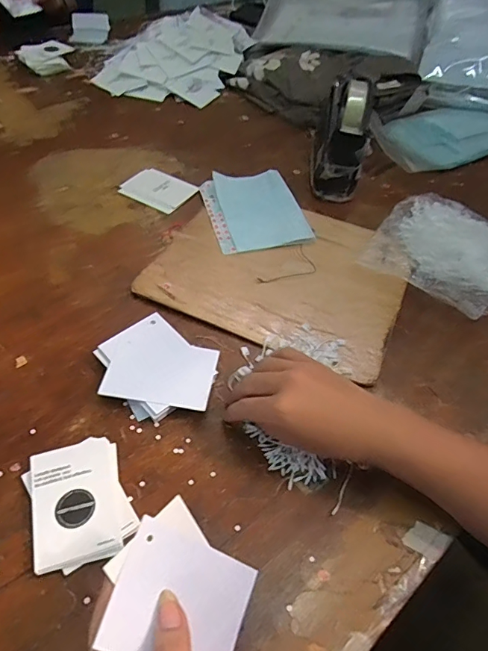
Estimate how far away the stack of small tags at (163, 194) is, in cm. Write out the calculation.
Edge pixels: (118, 192), (199, 189)
True size ~ 11.6 cm
Size in the image = sqrt((199 - 118)**2 + (192 - 189)**2) = 81 px
Focal length ~ 450 px
Depth = focal length * true size / size in the image = 450 * 11.6 / 81 = 64.4 cm
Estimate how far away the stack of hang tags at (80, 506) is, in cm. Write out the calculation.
Edge pixels: (55, 449), (90, 563)
True size ~ 9.5 cm
Size in the image = sqrt((90 - 55)**2 + (563 - 449)**2) = 119 px
Depth = focal length * true size / size in the image = 450 * 9.5 / 119 = 35.9 cm
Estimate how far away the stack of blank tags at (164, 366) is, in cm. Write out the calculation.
Edge pixels: (93, 354), (219, 354)
True size ~ 12.3 cm
Size in the image = 219 - 93 = 126 px
Depth = focal length * true size / size in the image = 450 * 12.3 / 126 = 43.9 cm
